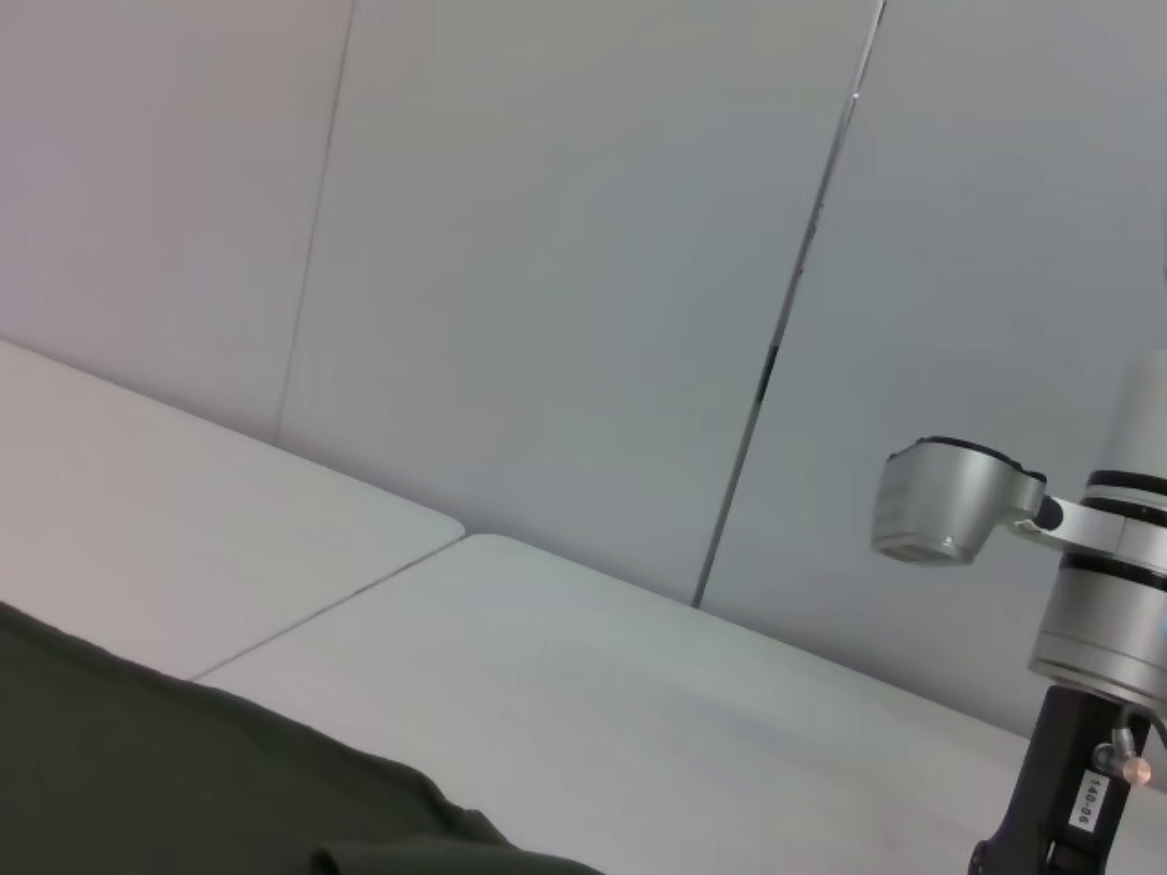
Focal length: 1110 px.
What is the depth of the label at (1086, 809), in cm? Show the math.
Actual size ≈ 2.1 cm
Edges: (1080, 828), (1097, 776)
Apparent size = √((1097 - 1080)² + (828 - 776)²) = 55 px
Distance = focal length × actual size / apparent size = 1110 × 2.1 / 55 = 42.4 cm
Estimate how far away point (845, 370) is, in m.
0.779
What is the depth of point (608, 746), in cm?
61.0
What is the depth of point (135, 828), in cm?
45.5
